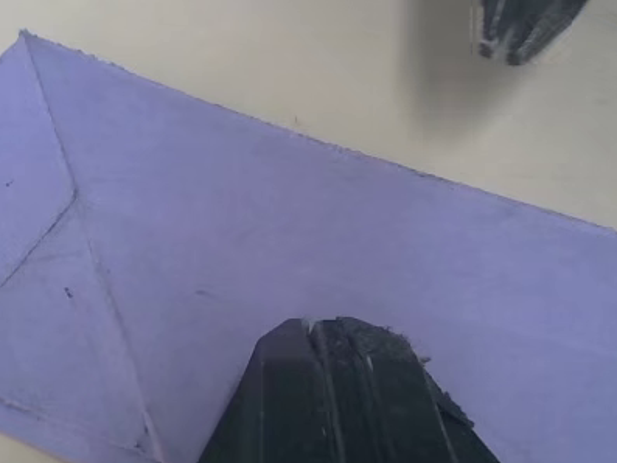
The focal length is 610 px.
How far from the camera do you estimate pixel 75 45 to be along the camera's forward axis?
12.3 centimetres

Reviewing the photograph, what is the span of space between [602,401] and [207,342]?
65mm

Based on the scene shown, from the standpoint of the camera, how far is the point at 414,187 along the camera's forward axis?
117 mm

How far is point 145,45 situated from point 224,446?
90mm

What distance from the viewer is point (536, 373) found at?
0.100 metres

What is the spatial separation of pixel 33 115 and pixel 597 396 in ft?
0.360

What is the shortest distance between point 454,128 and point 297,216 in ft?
0.125

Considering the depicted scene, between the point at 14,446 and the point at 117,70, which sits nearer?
the point at 14,446

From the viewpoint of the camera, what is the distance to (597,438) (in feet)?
0.314

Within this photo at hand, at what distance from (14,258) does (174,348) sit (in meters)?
0.030

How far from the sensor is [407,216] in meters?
0.114

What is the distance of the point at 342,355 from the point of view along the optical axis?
0.243 ft

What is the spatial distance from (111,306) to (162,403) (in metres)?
0.018

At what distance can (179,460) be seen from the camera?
0.267 ft

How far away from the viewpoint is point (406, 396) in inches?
2.66

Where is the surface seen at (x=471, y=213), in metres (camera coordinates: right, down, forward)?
(0.030, -0.003, 0.116)

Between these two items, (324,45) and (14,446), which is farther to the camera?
(324,45)

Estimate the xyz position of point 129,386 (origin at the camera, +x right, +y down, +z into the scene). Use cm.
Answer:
(-2.7, 2.3, 8.8)

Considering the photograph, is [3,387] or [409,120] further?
[409,120]

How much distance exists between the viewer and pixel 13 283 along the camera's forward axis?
0.307ft

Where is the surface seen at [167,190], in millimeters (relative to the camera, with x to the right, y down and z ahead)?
(-25, -7, 109)
